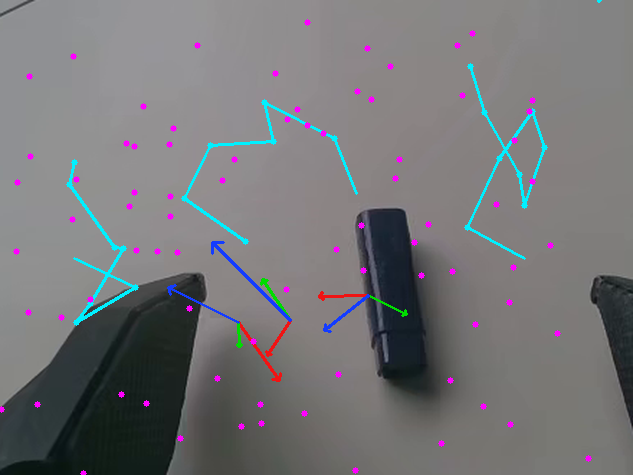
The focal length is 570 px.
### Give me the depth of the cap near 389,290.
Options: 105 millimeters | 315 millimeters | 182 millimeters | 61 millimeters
105 millimeters

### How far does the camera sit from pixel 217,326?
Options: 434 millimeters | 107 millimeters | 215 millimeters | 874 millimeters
107 millimeters

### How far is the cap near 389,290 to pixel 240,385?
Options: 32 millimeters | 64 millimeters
32 millimeters

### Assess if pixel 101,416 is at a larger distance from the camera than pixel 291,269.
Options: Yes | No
No

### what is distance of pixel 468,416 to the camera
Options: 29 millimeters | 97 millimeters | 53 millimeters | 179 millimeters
97 millimeters

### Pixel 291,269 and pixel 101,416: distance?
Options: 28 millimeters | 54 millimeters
54 millimeters

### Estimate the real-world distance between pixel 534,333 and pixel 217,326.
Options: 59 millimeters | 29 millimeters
59 millimeters

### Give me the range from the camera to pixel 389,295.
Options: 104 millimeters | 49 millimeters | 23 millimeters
104 millimeters

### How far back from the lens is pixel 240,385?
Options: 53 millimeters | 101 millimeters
101 millimeters

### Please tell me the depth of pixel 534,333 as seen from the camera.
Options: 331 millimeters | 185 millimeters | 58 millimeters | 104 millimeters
104 millimeters

